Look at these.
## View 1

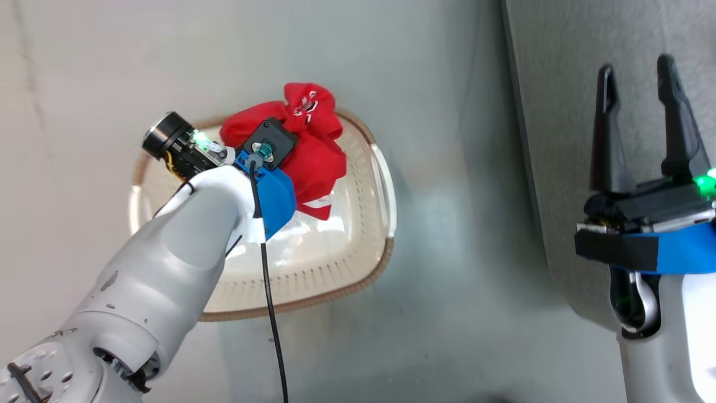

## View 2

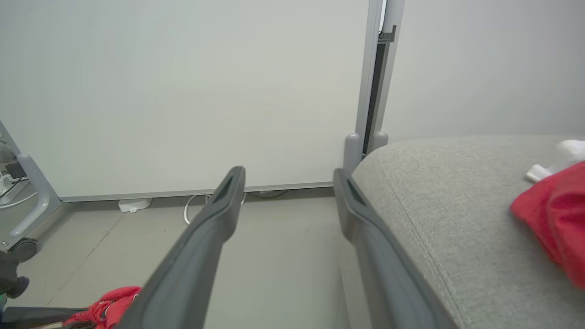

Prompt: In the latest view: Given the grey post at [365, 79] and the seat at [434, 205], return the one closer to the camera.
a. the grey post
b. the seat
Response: b. the seat

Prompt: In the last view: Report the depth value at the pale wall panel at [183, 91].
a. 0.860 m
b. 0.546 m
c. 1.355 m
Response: b. 0.546 m

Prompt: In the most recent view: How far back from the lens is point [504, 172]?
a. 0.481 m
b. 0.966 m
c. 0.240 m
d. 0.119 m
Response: c. 0.240 m

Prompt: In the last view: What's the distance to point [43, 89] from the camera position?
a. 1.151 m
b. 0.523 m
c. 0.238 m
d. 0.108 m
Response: b. 0.523 m

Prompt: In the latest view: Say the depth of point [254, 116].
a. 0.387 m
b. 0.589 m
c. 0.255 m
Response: b. 0.589 m

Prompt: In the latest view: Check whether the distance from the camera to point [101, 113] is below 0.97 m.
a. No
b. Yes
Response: b. Yes

